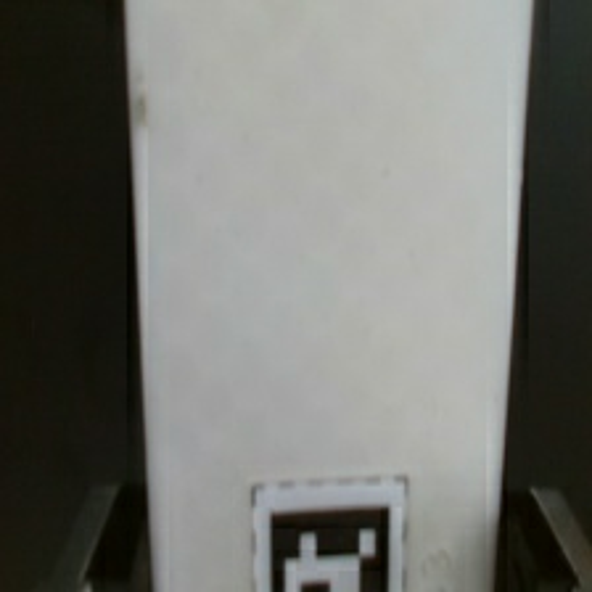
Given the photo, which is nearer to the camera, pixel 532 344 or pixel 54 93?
pixel 54 93

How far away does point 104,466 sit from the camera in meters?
0.235

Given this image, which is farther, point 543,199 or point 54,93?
point 543,199

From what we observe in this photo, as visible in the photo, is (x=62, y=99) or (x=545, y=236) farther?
(x=545, y=236)

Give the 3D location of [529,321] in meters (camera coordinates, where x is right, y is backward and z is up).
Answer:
(0.134, -0.245, -0.010)

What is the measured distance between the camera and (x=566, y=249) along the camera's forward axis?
24.2 cm

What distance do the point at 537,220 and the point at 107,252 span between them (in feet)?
0.781

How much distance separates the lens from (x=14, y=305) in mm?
220

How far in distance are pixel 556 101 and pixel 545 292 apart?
0.199 ft

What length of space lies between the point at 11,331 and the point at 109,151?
7.6 cm

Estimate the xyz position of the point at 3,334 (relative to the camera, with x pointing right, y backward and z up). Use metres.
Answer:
(-0.157, -0.221, -0.013)

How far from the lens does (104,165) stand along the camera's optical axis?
0.707 ft

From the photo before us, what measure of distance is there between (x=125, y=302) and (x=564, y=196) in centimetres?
24.7

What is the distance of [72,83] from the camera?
0.209 m

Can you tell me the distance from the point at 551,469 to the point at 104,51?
28.6 centimetres

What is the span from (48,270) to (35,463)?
63 mm

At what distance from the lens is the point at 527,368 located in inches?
9.77

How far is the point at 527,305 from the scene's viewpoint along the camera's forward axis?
0.244 metres

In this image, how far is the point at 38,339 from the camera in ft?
0.732

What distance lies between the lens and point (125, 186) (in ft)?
0.715

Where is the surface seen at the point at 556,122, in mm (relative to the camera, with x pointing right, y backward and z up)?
(142, -233, 53)
